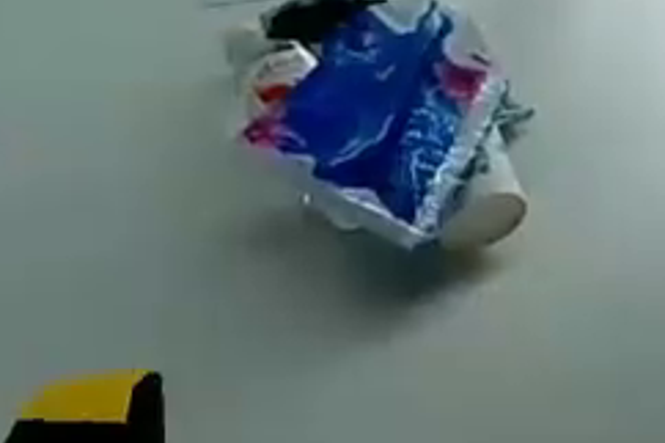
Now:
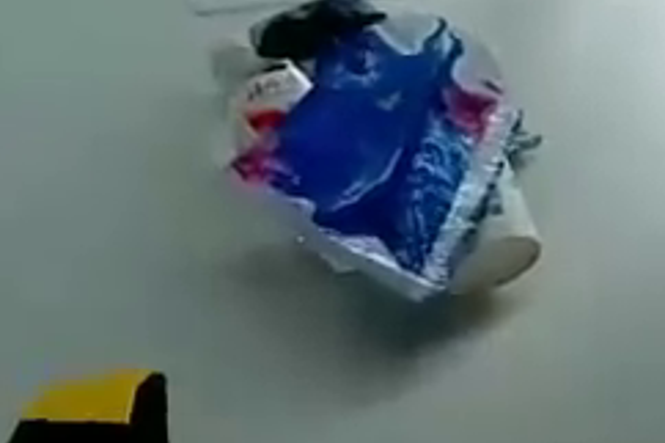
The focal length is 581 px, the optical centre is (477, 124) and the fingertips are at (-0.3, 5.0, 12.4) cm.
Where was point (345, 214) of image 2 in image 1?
[342, 168]
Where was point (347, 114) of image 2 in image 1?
[348, 86]
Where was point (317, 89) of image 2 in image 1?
[322, 66]
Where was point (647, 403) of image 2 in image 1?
[635, 357]
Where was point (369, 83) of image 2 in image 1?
[368, 59]
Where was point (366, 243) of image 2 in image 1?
[360, 193]
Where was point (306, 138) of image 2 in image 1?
[311, 108]
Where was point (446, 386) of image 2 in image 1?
[441, 335]
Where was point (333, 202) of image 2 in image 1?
[332, 158]
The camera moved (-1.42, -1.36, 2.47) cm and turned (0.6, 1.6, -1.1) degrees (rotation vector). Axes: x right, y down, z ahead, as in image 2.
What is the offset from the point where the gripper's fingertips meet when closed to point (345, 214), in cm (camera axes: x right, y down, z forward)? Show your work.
Same point in image 1: (342, 168)
Lens distortion: small
Corrected for the turn = (342, 168) rotated by (-0.6, -1.6, 1.1) degrees = (324, 172)
Disparity in y = 172 - 214 = -42 px
Pixels from centre = 172 - 124 = 48 px
Depth = (focal length * move down - pixels from centre * move ahead) / disparity = (581 * (-1.36) - 48 * 2.47) / (-42) = (-790.16 - 118.56) / (-42) = -908.72 / (-42) = 21.6 cm
Right of the camera = (x - centre x) * depth / focal length = (345 - 477) * 21.6 / 581 = -4.9 cm
Down from the camera = (y - centre y) * depth / focal length = (214 - 124) * 21.6 / 581 = 3.3 cm
From the fingertips = (right, down, depth) - fingertips = (-4.9, 3.3, 21.6) - (-0.3, 5.0, 12.4) = (-4.6, -1.7, 9.2) cm
If I closed now, would that point be between the fingertips? no
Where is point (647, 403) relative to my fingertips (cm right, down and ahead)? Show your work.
Same point in image 1: (635, 357)
Lens distortion: too large to triangulate
Depth by eye ~ 26.6 cm
Right of the camera ~ 8.8 cm
Down from the camera ~ 14.4 cm
From the fingertips = (right, down, depth) - fingertips = (8.8, 14.4, 26.6) - (-0.3, 5.0, 12.4) = (9.1, 9.4, 14.2) cm
If I closed now, would that point be between the fingertips? no
